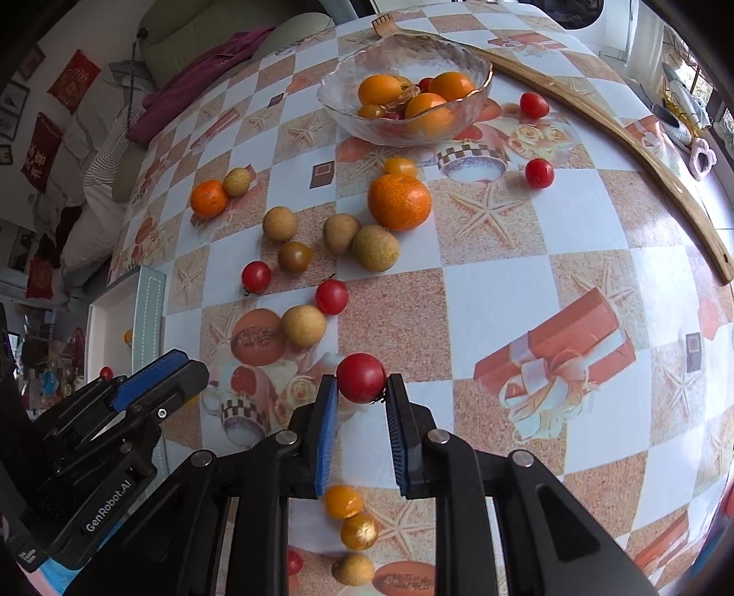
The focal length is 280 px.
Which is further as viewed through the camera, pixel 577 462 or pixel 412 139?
pixel 412 139

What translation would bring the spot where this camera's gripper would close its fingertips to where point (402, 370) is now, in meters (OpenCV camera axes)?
(0.022, -0.004, 0.024)

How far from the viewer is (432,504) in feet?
0.43

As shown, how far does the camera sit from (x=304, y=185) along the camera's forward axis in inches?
8.18

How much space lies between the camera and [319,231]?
19.3cm

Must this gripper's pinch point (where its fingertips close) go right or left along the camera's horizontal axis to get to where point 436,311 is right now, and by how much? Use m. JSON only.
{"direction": "right", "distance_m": 0.041}

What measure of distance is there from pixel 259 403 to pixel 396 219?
0.491ft

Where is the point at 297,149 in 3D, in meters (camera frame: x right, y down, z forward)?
(-0.057, -0.149, 0.222)

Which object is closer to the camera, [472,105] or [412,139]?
[472,105]

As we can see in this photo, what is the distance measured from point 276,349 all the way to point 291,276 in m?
0.05

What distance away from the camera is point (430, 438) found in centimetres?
7.4

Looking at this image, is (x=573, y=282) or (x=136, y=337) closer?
(x=573, y=282)

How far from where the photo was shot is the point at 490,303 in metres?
0.14

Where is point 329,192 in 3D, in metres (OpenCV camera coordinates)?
(-0.023, -0.090, 0.197)

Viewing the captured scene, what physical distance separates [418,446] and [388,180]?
0.439 ft

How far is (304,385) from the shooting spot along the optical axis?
17.2 cm

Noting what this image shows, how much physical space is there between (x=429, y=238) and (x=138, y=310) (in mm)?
270

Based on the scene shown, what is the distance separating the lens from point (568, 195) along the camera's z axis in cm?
13.5

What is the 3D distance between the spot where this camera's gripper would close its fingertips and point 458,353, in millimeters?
56

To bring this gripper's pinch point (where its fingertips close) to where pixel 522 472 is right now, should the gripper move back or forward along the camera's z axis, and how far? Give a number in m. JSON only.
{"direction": "back", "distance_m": 0.073}

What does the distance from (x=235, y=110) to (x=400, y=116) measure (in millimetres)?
284

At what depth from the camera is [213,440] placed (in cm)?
19.2

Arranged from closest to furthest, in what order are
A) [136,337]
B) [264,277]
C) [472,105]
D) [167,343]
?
[472,105] → [264,277] → [136,337] → [167,343]

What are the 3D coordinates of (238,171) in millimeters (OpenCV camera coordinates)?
(-110, -128, 214)

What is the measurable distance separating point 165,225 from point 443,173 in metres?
0.32

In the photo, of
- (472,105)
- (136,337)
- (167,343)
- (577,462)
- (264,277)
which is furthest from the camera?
(167,343)

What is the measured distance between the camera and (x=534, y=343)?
131 millimetres
